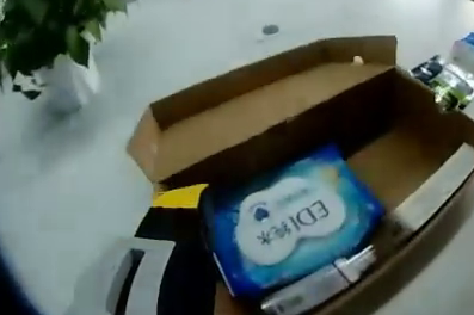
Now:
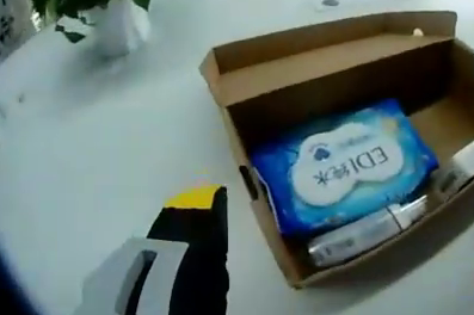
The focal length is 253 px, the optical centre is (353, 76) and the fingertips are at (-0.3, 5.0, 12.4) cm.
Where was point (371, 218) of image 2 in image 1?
[318, 275]
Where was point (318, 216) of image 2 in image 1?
[266, 276]
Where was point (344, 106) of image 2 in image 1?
[284, 156]
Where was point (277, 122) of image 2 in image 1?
[216, 182]
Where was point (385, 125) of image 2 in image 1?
[323, 176]
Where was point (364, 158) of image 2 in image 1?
[305, 214]
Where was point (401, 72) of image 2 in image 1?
[341, 110]
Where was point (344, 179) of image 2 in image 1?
[286, 238]
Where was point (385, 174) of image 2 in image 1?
[326, 229]
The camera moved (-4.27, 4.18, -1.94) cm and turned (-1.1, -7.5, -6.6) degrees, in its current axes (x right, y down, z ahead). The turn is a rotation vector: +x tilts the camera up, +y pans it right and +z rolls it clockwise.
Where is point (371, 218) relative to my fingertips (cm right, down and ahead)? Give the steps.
In image 1: (318, 275)
Lens distortion: too large to triangulate
Depth by eye ≈ 19.1 cm
Right of the camera ≈ 1.6 cm
Down from the camera ≈ 12.2 cm
From the fingertips = (right, down, depth) − fingertips = (1.6, 12.2, 19.1) − (-0.3, 5.0, 12.4) = (1.9, 7.2, 6.7) cm
Between the fingers? no
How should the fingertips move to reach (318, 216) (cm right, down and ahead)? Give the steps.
In image 1: (266, 276)
Lens distortion: too large to triangulate
Depth by eye ≈ 18.9 cm
Right of the camera ≈ -3.0 cm
Down from the camera ≈ 11.8 cm
From the fingertips = (right, down, depth) − fingertips = (-3.0, 11.8, 18.9) − (-0.3, 5.0, 12.4) = (-2.7, 6.8, 6.5) cm
Between the fingers? no
